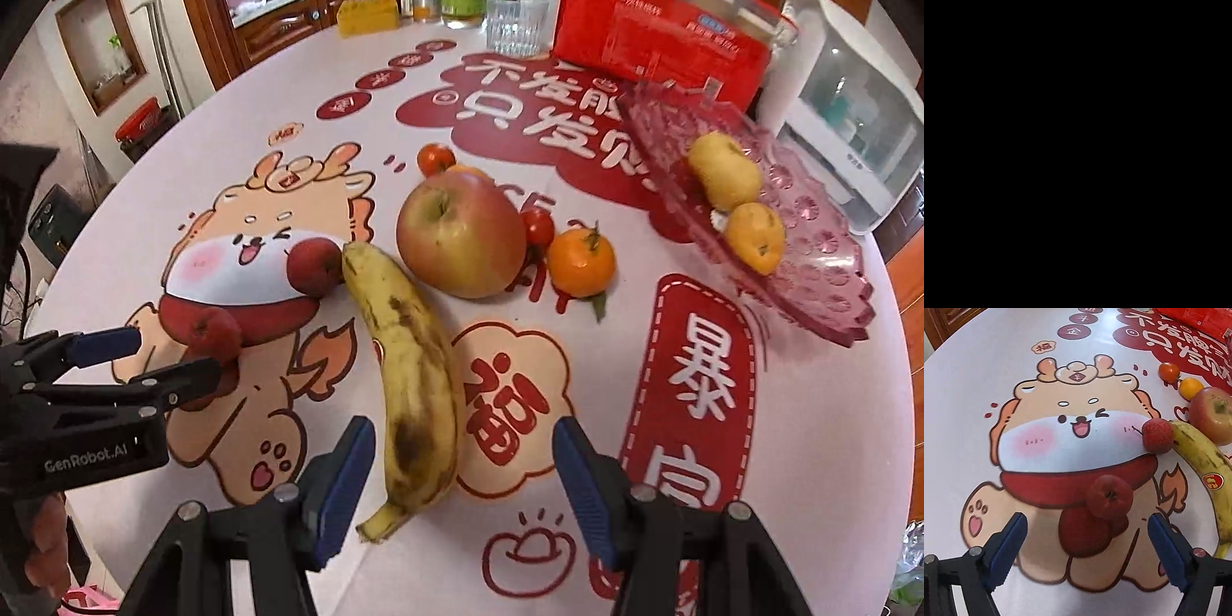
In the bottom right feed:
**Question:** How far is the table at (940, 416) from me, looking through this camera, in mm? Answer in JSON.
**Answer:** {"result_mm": 176}

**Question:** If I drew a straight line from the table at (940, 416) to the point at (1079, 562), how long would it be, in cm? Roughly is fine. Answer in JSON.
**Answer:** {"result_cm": 23}

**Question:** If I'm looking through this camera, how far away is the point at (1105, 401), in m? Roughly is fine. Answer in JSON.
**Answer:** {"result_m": 0.18}

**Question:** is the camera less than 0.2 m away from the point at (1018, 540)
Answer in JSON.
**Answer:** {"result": true}

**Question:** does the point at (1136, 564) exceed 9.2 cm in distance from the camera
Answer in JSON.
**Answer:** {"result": true}

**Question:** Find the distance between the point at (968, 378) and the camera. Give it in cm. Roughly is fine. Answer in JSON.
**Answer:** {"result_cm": 20}

